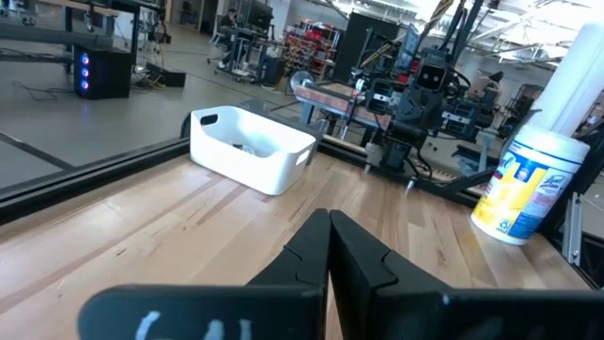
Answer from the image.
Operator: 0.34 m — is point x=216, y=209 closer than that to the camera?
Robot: No
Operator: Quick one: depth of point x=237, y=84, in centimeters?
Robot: Around 538.0 cm
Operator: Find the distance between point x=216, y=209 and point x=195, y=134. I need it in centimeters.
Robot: Around 15.2 cm
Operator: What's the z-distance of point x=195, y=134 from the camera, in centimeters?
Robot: Around 50.4 cm
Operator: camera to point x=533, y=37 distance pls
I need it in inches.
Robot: Around 152.3 in
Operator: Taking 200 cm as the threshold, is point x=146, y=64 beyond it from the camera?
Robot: Yes
